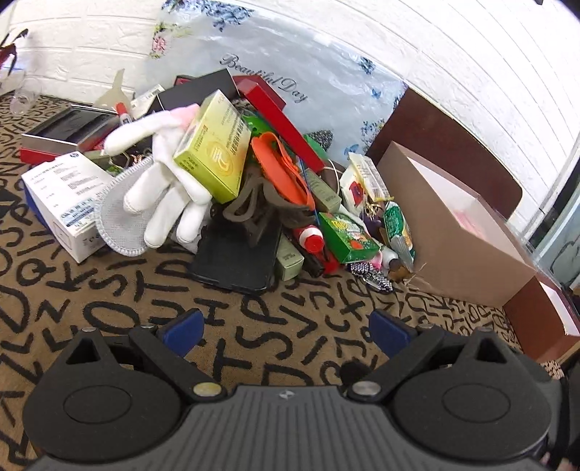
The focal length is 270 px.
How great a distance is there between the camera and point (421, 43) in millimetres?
368

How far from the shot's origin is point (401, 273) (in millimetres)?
334

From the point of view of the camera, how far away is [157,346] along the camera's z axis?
0.255 feet

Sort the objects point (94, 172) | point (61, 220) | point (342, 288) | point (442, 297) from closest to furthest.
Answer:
point (61, 220) → point (94, 172) → point (342, 288) → point (442, 297)

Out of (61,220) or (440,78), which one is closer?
(61,220)

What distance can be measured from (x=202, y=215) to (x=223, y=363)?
111mm

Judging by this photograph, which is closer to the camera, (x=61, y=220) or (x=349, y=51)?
(x=61, y=220)

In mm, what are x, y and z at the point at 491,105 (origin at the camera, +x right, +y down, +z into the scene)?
(486, -330, 430)

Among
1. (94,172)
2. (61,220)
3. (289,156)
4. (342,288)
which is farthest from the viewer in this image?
(289,156)

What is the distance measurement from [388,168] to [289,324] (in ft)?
1.163

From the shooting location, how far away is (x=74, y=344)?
0.068 meters

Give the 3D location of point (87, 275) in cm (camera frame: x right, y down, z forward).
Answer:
(-15.0, 2.3, 16.3)

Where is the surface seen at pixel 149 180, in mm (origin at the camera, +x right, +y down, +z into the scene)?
(-92, -44, 164)

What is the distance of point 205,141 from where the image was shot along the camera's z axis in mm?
211

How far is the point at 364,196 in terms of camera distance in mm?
333

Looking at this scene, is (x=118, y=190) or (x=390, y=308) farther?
(x=390, y=308)

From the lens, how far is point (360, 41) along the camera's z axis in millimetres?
379

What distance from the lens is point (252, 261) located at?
8.93 inches

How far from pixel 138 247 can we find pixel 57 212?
80 mm

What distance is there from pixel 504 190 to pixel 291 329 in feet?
2.238

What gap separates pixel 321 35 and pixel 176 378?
508 millimetres

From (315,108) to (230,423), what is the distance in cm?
48.8

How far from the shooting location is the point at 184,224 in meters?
0.187
